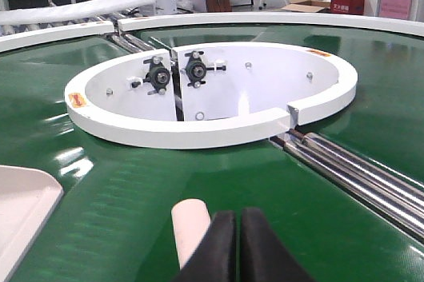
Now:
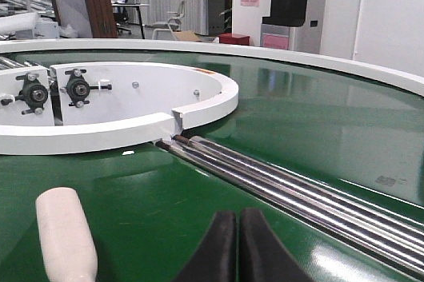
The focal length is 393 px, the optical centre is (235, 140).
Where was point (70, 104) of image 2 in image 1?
[189, 84]
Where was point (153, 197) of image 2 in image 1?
[271, 204]
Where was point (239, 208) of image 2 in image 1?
[359, 226]
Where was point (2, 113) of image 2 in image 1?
[131, 94]
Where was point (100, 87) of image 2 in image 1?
[215, 68]
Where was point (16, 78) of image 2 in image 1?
[143, 62]
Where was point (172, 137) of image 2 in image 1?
[286, 132]
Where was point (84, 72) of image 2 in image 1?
[201, 54]
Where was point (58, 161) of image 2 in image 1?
[183, 156]
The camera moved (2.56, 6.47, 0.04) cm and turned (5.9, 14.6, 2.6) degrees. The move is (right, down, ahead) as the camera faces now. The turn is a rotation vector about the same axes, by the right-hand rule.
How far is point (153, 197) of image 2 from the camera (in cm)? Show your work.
Same point in image 1: (271, 204)
Lens distortion: small
Corrected for the turn = (271, 204) rotated by (-5.9, -14.6, -2.6) degrees = (174, 248)
Disparity in y = 248 - 197 = 51 px
Pixels from centre = 248 - 140 = 108 px
Depth = (focal length · move down - pixels from centre · move ahead) / disparity = (393 · 6.47 - 108 · 0.04) / 51 = (2542.71 - 4.32) / 51 = 2538.39 / 51 = 49.8 cm
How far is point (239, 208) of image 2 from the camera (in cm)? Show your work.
Same point in image 1: (359, 226)
Lens distortion: small
Corrected for the turn = (359, 226) rotated by (-5.9, -14.6, -2.6) degrees = (261, 261)
Disparity in y = 261 - 208 = 53 px
Pixels from centre = 261 - 140 = 121 px
Depth = (focal length · move down - pixels from centre · move ahead) / disparity = (393 · 6.47 - 121 · 0.04) / 53 = (2542.71 - 4.84) / 53 = 2537.87 / 53 = 47.9 cm
